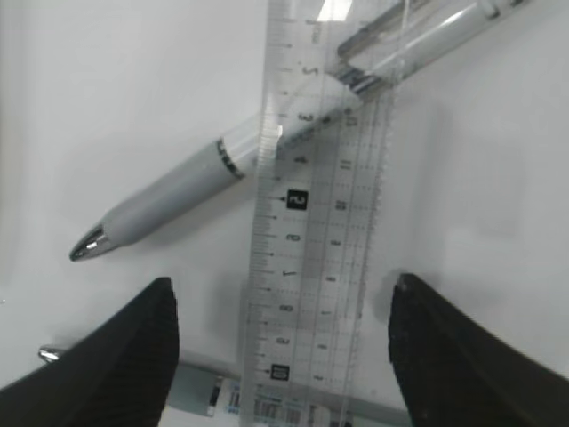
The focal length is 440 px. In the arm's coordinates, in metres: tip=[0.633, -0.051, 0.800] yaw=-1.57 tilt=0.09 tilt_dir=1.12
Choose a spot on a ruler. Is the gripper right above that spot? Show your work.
Ruler: at (312, 222)
Where the gripper would land: (281, 287)
Error right in the image ≈ 0.008 m
Error up in the image ≈ 0.022 m
Image right, in the arm's axes = (cos(yaw), sin(yaw)) = (cos(-1.57), sin(-1.57)) = (0.001, -1.000)
Image up, in the arm's axes = (-sin(yaw), cos(yaw)) = (1.000, 0.001)
Move = error right × image right + error up × image up = 0.008 × (0.001, -1.000) + 0.022 × (1.000, 0.001) = (0.022, -0.008) m
New position = tip + move = (0.633, -0.051) + (0.022, -0.008) = (0.655, -0.059) m
Distance to move = √(0.022² + (-0.008)²) = 0.023 m
Lined up (within 0.02 m)? 0.023 ≥ 0.02, so no
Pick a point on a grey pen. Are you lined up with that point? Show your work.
Grey pen: at (177, 191)
Where the gripper would land: (281, 287)
Error right in the image ≈ -0.027 m
Error up in the image ≈ 0.028 m
Image right, in the arm's axes = (cos(yaw), sin(yaw)) = (cos(-1.57), sin(-1.57)) = (0.001, -1.000)
Image up, in the arm's axes = (-sin(yaw), cos(yaw)) = (1.000, 0.001)
Move = error right × image right + error up × image up = -0.027 × (0.001, -1.000) + 0.028 × (1.000, 0.001) = (0.028, 0.027) m
New position = tip + move = (0.633, -0.051) + (0.028, 0.027) = (0.661, -0.024) m
Distance to move = √(0.028² + 0.027²) = 0.039 m
Lined up (within 0.02 m)? 0.039 ≥ 0.02, so no
